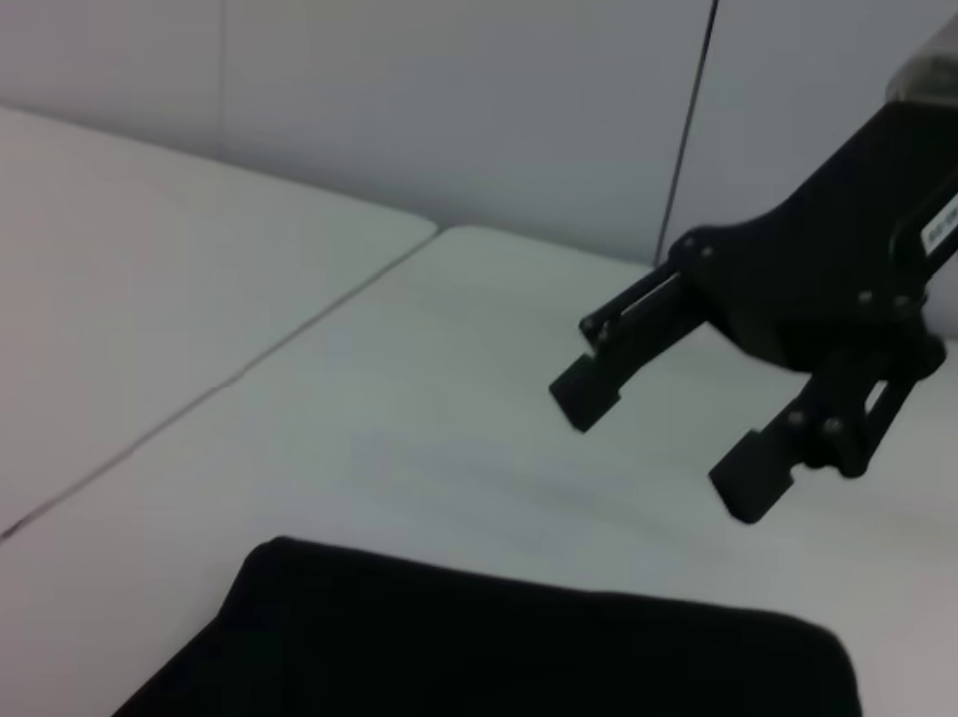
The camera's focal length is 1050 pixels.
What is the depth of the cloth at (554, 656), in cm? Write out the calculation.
Real size: about 25.2 cm
Endpoints: (175, 656), (848, 656)
Size in pixels = 848 - 175 = 673 px
Depth = focal length * real size / size in pixels = 1050 * 25.2 / 673 = 39.3 cm
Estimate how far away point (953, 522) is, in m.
0.52
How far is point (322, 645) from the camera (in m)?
0.38
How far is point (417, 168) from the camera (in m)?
0.85
